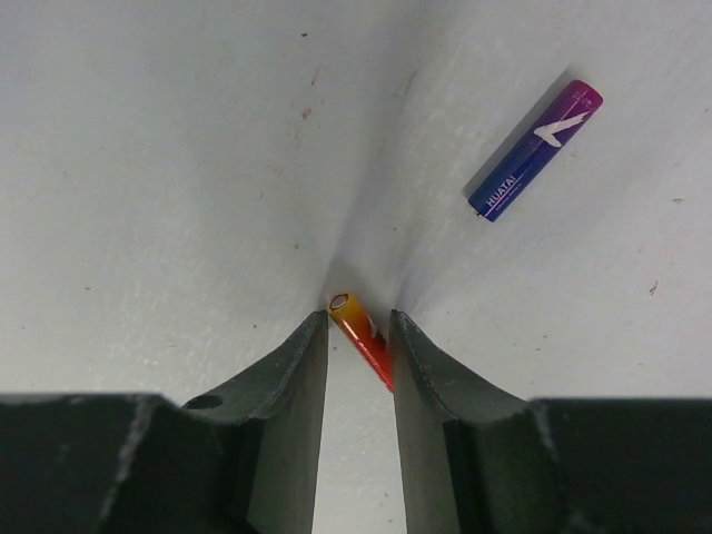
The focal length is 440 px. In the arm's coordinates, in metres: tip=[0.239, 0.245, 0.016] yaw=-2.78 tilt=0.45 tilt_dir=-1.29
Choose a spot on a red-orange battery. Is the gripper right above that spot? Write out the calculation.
Red-orange battery: pixel (347, 312)
Going straight down, the gripper lands at: (357, 319)
Error right in the image: about -0.004 m
Error up in the image: about 0.005 m
Image right, in the arm's axes = (cos(yaw), sin(yaw)) = (cos(-2.78), sin(-2.78)) = (-0.935, -0.354)
Image up, in the arm's axes = (-sin(yaw), cos(yaw)) = (0.354, -0.935)
Move = error right * image right + error up * image up = -0.004 * (-0.935, -0.354) + 0.005 * (0.354, -0.935) = (0.006, -0.003) m
New position = tip + move = (0.239, 0.245) + (0.006, -0.003) = (0.245, 0.242) m
Length of the move = sqrt(0.006^2 + (-0.003)^2) = 0.007 m
Lined up (within 0.02 m)? 0.007 < 0.02, so yes
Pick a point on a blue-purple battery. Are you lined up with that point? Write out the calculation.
Blue-purple battery: pixel (576, 102)
Going straight down, the gripper lands at: (357, 319)
Error right in the image: about 0.058 m
Error up in the image: about 0.070 m
Image right, in the arm's axes = (cos(yaw), sin(yaw)) = (cos(-2.78), sin(-2.78)) = (-0.935, -0.354)
Image up, in the arm's axes = (-sin(yaw), cos(yaw)) = (0.354, -0.935)
Move = error right * image right + error up * image up = 0.058 * (-0.935, -0.354) + 0.070 * (0.354, -0.935) = (-0.029, -0.086) m
New position = tip + move = (0.239, 0.245) + (-0.029, -0.086) = (0.210, 0.159) m
Length of the move = sqrt((-0.029)^2 + (-0.086)^2) = 0.091 m
Lined up (within 0.02 m)? 0.091 >= 0.02, so no
